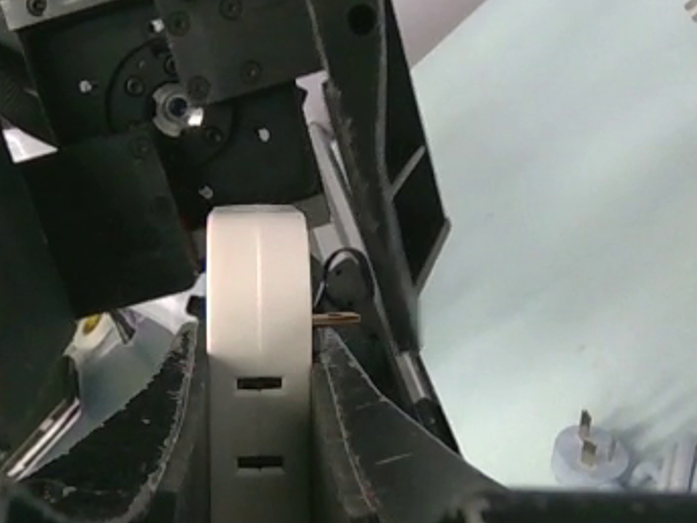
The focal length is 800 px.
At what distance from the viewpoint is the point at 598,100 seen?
571mm

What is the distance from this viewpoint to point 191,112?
232 mm

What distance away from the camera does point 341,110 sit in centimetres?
18.5

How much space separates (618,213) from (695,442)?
161mm

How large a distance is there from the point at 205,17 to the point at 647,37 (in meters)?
0.443

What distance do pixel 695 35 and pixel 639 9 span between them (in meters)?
0.062

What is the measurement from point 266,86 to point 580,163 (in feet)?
1.239

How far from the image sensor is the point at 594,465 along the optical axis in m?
0.427

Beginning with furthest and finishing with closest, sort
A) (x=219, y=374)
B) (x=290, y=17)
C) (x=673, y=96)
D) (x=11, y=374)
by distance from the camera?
(x=673, y=96), (x=290, y=17), (x=11, y=374), (x=219, y=374)

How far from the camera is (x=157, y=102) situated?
231mm

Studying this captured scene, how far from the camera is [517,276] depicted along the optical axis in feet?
1.775

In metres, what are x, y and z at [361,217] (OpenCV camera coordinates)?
(0.003, -0.009, 0.173)

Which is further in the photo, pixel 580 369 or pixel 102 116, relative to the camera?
pixel 580 369

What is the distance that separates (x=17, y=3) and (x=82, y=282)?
0.083m

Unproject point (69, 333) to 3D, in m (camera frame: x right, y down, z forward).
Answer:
(-0.079, 0.020, 0.219)

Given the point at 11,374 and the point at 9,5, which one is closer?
the point at 11,374

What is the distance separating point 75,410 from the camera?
0.867m

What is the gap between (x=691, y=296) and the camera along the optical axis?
17.78 inches

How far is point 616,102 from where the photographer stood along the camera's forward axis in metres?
0.560

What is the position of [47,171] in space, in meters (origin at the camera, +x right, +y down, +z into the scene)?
(-0.088, -0.026, 0.223)

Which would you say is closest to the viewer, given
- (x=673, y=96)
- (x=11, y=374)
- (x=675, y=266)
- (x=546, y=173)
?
(x=11, y=374)

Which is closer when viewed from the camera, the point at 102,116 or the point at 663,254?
the point at 102,116

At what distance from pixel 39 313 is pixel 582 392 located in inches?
13.71
